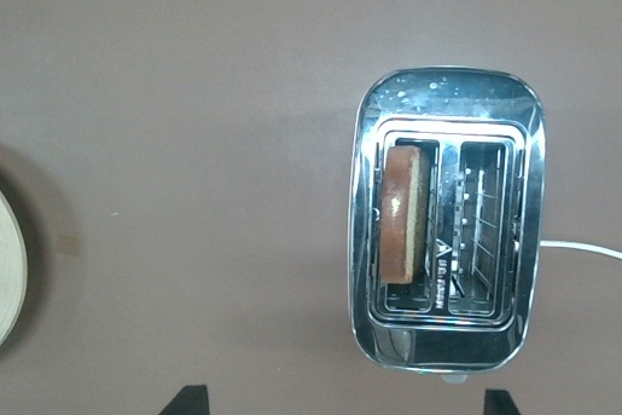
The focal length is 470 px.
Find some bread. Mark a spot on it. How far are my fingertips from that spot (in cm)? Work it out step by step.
Where the fingertips would meet: pixel (351, 399), depth ≈ 16.4 cm
Bread: pixel (407, 166), depth ≈ 33.0 cm
Forward = object depth - fingertip depth = 33.0 - 16.4 = 16.6 cm
Right of the fingertips ≈ 2.9 cm
Down from the fingertips ≈ -10.4 cm
Straight-line distance = √(forward² + right² + down²) = √(16.6² + 2.9² + (-10.4)²) = 19.8 cm
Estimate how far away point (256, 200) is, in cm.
56.3
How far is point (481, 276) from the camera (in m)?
0.442
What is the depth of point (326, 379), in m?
0.586
